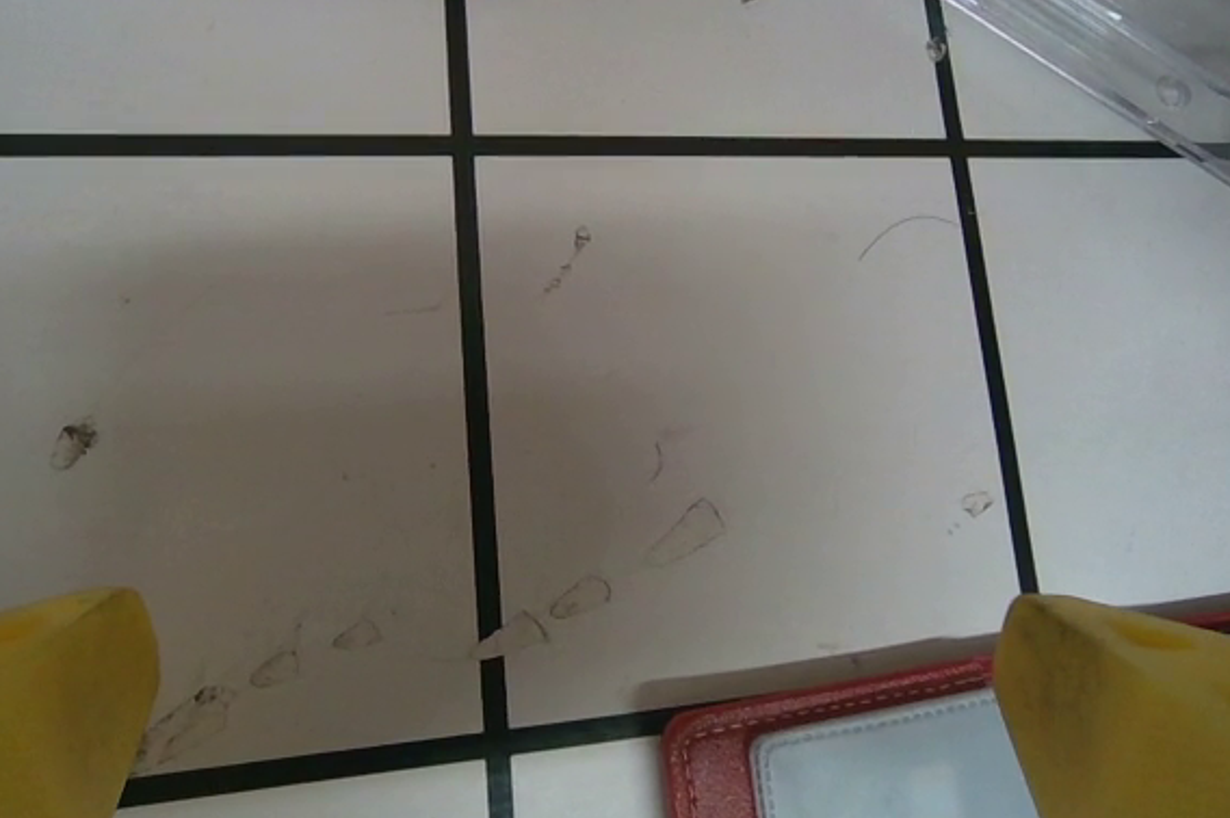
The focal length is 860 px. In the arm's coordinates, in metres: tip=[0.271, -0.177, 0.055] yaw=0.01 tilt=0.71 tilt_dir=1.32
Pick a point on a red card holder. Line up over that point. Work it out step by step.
Red card holder: at (849, 760)
Going straight down, the gripper lands at: (509, 595)
Gap right in the picture ~ 0.059 m
Gap up in the picture ~ -0.029 m
Picture right, in the arm's axes = (cos(yaw), sin(yaw)) = (cos(0.01), sin(0.01)) = (1.000, 0.010)
Picture up, in the arm's axes = (-sin(yaw), cos(yaw)) = (-0.010, 1.000)
Move = gap right * picture right + gap up * picture up = 0.059 * (1.000, 0.010) + (-0.029) * (-0.010, 1.000) = (0.059, -0.028) m
Target = tip + move = (0.271, -0.177) + (0.059, -0.028) = (0.330, -0.205) m
Length of the move = sqrt(0.059**2 + (-0.028)**2) = 0.065 m
Lined up before moving (within 0.02 m)? 0.065 >= 0.02, so no
